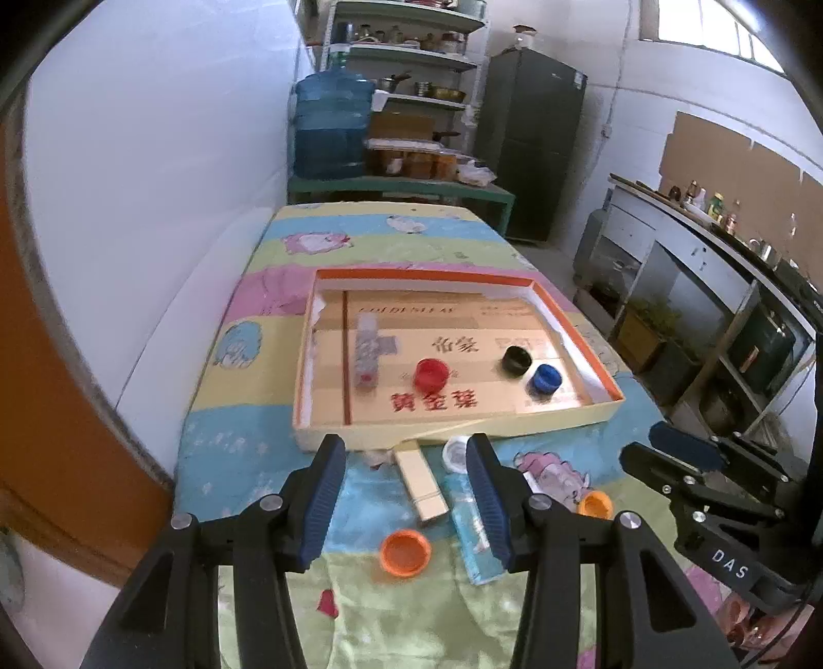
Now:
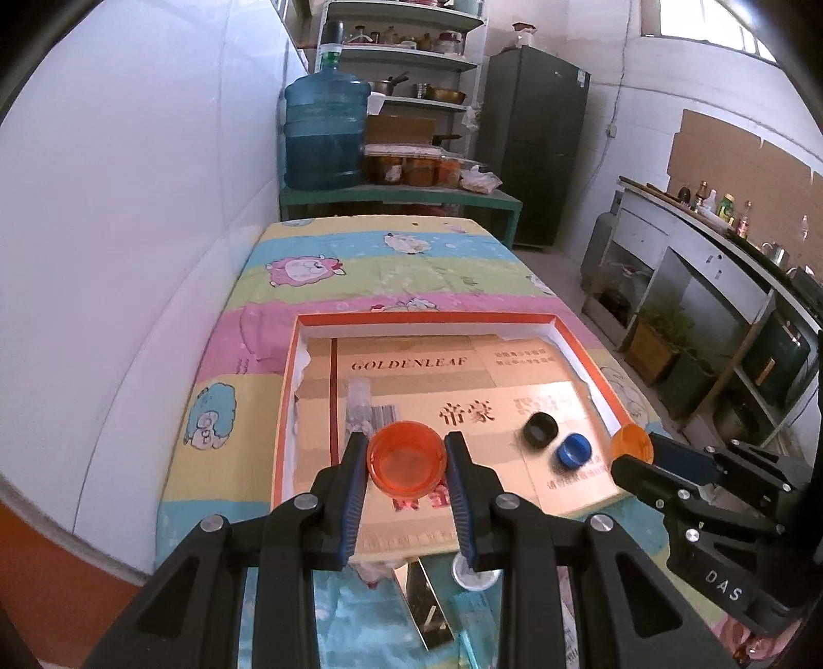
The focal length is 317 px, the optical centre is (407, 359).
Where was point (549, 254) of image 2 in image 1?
[543, 249]
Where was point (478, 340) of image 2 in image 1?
[466, 297]
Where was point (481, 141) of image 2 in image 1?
[478, 138]
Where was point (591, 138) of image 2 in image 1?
[586, 138]
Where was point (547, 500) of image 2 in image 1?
[523, 415]
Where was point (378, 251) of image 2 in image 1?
[381, 230]
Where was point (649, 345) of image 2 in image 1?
[637, 334]
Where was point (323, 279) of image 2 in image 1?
[334, 249]
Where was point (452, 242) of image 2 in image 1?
[447, 225]
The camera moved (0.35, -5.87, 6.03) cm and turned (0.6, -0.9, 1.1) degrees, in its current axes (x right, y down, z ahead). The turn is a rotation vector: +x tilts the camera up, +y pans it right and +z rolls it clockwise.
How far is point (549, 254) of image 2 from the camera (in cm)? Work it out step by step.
Match in image 1: (543, 249)
Lens distortion: too large to triangulate
Depth by eye ≈ 210.5 cm
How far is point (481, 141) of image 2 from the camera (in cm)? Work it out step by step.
Match in image 1: (478, 138)
Lens distortion: too large to triangulate
Depth by eye ≈ 175.0 cm
